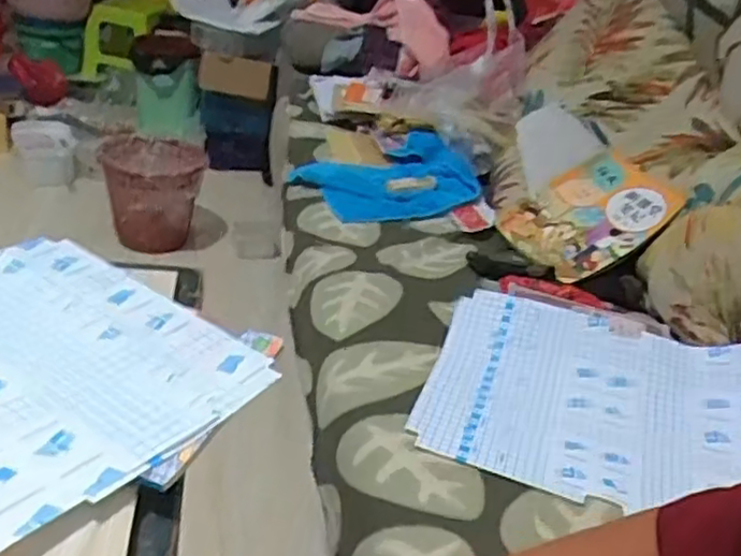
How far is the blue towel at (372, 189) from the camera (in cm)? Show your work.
Edge pixels: (287, 179), (481, 195)
True size ≈ 36.5 cm
Size in the image = √((481 - 287)² + (195 - 179)²) = 195 px
Focal length ≈ 720 px
Distance from the camera = focal length × true size / size in the image = 720 × 36.5 / 195 = 134.8 cm
